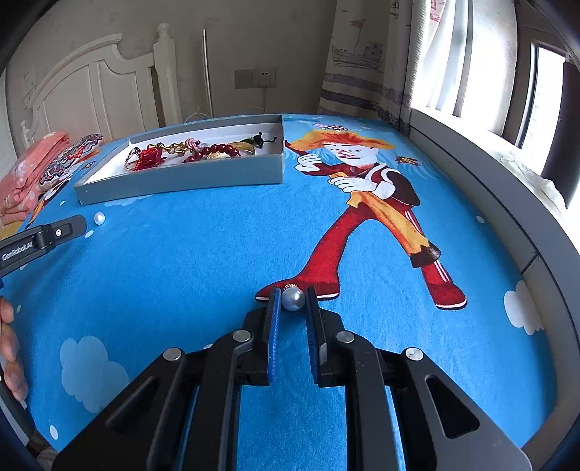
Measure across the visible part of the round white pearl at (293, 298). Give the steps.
Real size ≈ 1.4 cm
Edges: (293, 286), (293, 311)
Size in the image = 311 − 286 = 25 px
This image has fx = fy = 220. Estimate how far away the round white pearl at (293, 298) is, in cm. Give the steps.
Depth = focal length × real size ÷ size in the image = 220 × 1.4 ÷ 25 = 12.3 cm
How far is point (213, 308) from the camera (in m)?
0.13
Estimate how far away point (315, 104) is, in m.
0.85
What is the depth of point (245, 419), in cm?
8.2
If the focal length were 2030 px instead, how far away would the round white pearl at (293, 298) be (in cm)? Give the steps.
Depth = focal length × real size ÷ size in the image = 2030 × 1.4 ÷ 25 = 113.7 cm
